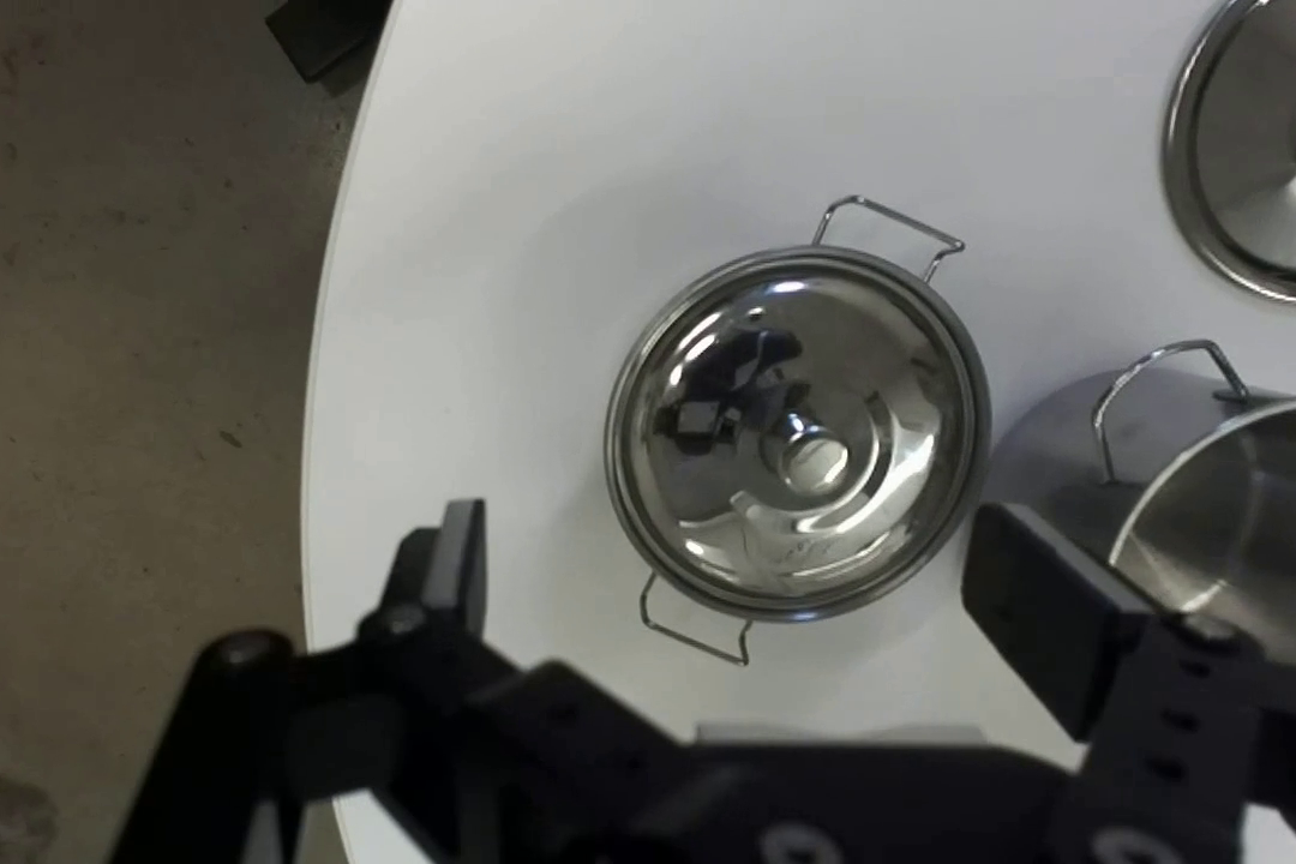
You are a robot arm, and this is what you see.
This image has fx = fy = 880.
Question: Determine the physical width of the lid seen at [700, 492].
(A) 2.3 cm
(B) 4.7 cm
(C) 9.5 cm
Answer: C

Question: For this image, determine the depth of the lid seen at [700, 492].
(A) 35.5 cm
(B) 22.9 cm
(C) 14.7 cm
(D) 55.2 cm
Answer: B

